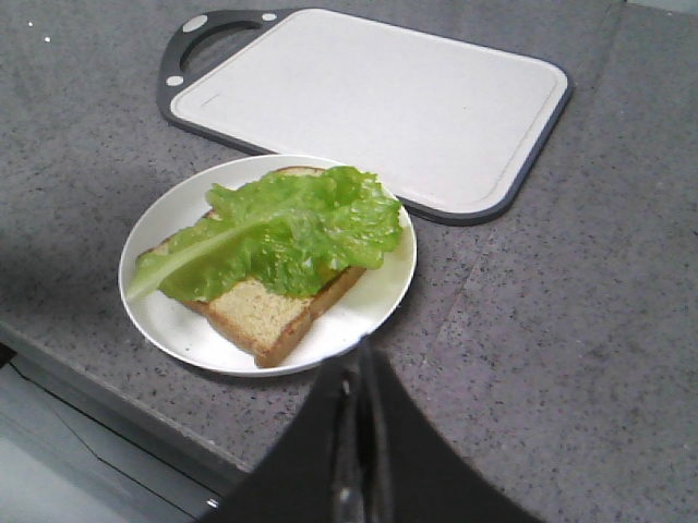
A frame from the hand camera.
<question>What's the range from the camera to pixel (x=575, y=413), in cm? Reply in plain English.</question>
<answer>Pixel (x=575, y=413) sits about 28.2cm away.</answer>
<question>Is pixel (x=310, y=337) out past 70cm from the camera?</question>
<answer>No.</answer>
<question>The lettuce at pixel (x=278, y=231): more than 70cm from the lens or not?</question>
<answer>No.</answer>
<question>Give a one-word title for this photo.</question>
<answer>Sandwich</answer>
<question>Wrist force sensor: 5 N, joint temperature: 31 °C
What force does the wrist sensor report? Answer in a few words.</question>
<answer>5 N</answer>
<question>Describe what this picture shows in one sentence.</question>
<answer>A white plate with bread topped by a green lettuce leaf sits on a speckled dark countertop beside a white cutting board with a dark rim, with a dark gripper at the bottom of the view.</answer>
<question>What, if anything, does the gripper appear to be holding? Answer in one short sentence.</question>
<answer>The gripper does not appear to be holding anything.</answer>
